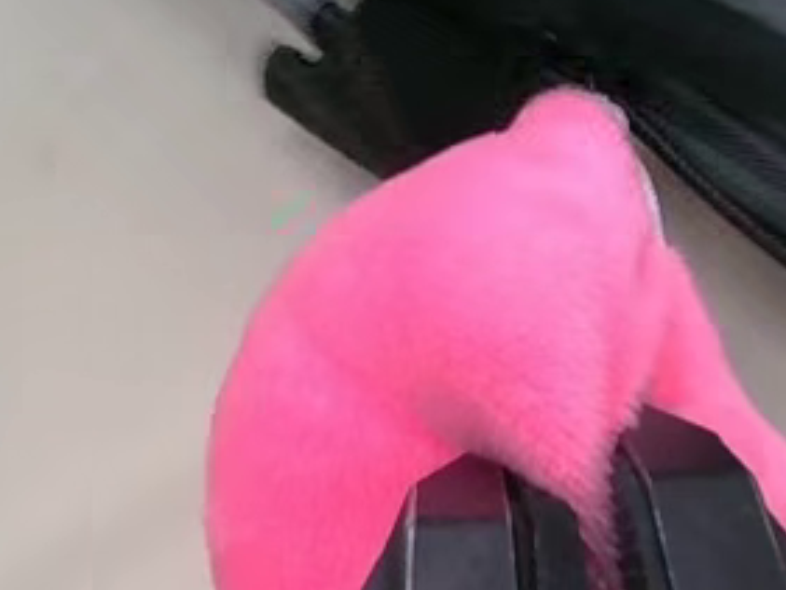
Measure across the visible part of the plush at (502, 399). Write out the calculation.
Real size ≈ 4.9 cm
Endpoints: (210, 450), (728, 360)
Size in pixels = √((728 - 210)² + (450 - 360)²) = 526 px
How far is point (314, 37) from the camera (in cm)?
16.9
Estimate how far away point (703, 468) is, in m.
0.08
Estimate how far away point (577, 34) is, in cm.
15.2
